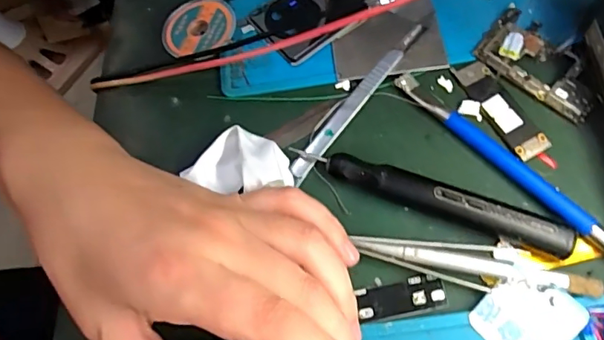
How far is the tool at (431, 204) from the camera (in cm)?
25.9
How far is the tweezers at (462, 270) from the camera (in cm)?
24.3
